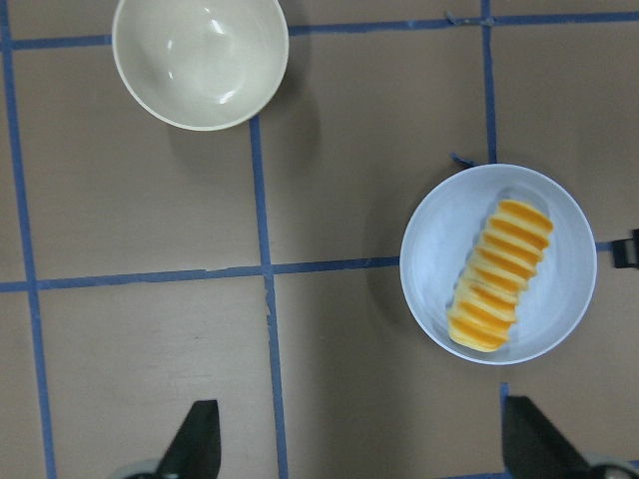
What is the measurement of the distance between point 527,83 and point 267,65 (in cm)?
26.0

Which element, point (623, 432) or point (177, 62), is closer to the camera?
point (177, 62)

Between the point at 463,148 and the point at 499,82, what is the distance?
74mm

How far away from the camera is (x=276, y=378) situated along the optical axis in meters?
0.482

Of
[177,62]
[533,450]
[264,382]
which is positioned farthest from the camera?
[264,382]

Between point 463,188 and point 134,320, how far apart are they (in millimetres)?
359

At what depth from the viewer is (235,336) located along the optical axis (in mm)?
476

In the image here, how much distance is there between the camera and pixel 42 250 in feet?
1.510

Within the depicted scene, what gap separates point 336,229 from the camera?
0.474 m

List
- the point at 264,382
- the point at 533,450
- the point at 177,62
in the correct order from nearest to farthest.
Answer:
the point at 533,450 → the point at 177,62 → the point at 264,382

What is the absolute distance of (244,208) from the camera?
1.531ft

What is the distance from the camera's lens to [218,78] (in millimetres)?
446

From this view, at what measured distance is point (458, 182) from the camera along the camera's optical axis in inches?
18.56

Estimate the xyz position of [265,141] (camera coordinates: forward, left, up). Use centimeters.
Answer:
(46.0, 6.2, 9.5)

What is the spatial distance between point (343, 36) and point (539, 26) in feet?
0.642

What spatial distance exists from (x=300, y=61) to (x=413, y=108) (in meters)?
0.121

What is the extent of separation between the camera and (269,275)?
474 millimetres

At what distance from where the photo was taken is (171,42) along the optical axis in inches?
17.08

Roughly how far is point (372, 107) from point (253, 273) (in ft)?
0.673

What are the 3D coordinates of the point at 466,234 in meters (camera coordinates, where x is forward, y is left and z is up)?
(0.482, -0.143, 0.004)

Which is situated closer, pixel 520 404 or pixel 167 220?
pixel 520 404

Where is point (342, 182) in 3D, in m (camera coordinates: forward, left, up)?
(0.469, -0.015, 0.056)

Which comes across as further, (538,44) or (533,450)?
(538,44)
